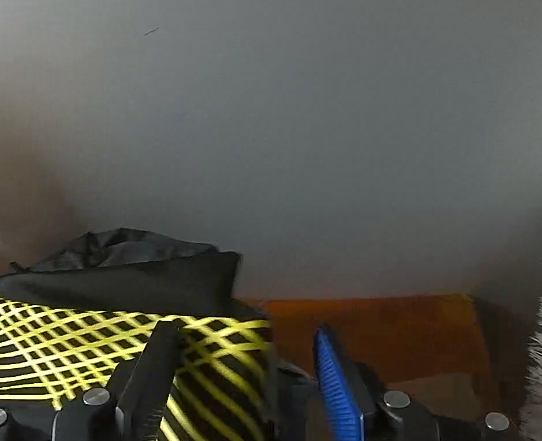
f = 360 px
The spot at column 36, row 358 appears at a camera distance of 12 cm.
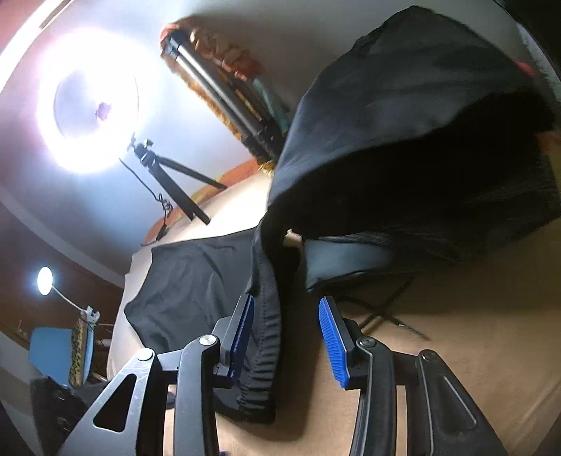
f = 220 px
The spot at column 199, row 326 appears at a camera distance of 26 cm.
